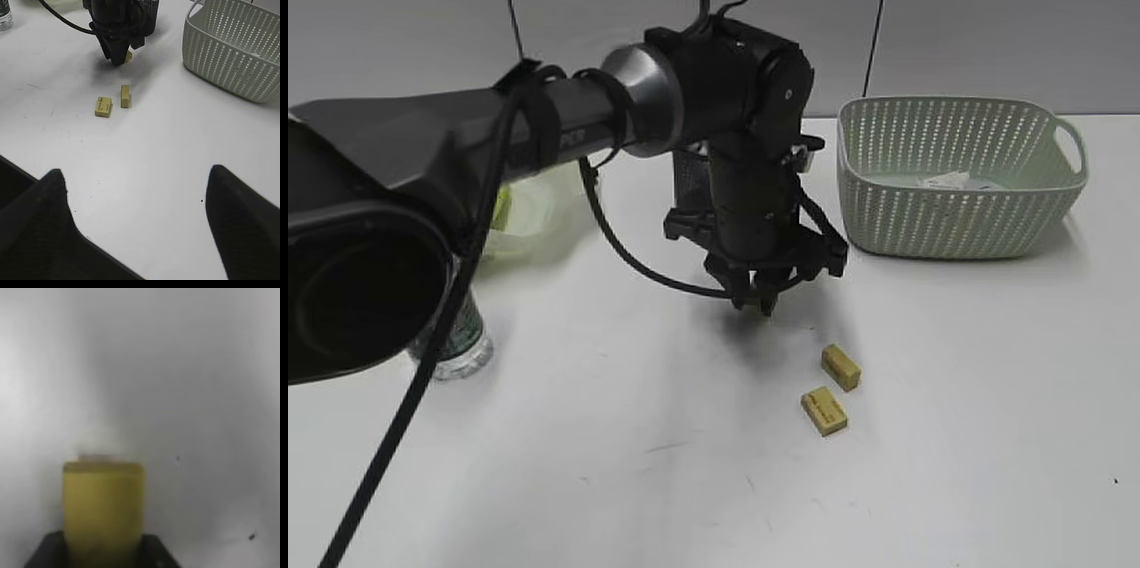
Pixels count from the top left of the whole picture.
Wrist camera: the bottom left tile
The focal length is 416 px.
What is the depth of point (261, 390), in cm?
12.8
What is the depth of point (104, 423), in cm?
12.9
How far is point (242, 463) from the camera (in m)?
0.133
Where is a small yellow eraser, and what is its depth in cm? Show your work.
Pixel: (104, 511)
Endpoints: (64, 523), (143, 523)
Span in pixels = 143 - 64 = 79 px
Actual span ≈ 2.2 cm
Distance from the camera = focal length × actual span / span in pixels = 416 × 2.2 / 79 = 11.6 cm
